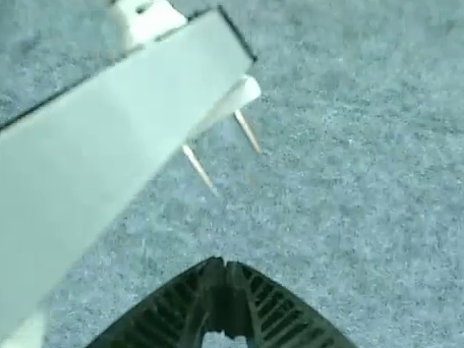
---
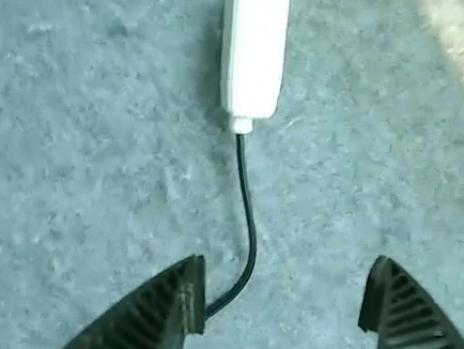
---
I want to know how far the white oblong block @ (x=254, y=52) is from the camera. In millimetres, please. Approximately 198 mm.
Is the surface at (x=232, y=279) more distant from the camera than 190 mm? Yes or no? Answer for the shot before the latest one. No
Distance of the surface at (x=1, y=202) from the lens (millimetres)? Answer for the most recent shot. Close to 218 mm.
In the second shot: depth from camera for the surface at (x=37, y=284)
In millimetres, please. 229 mm, roughly.
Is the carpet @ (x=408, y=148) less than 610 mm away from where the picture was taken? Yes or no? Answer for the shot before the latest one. Yes
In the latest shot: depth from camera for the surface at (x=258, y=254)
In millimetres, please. About 239 mm.
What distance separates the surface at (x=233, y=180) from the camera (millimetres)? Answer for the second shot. Roughly 228 mm.
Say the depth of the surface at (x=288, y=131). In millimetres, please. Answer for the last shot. Maybe 226 mm.
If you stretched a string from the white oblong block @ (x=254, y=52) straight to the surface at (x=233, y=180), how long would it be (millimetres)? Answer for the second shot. That's roughly 61 mm.
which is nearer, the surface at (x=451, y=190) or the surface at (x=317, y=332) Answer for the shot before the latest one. Going with the surface at (x=317, y=332).
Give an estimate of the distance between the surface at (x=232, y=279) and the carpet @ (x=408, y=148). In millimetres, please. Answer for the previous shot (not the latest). Looks like 167 mm.
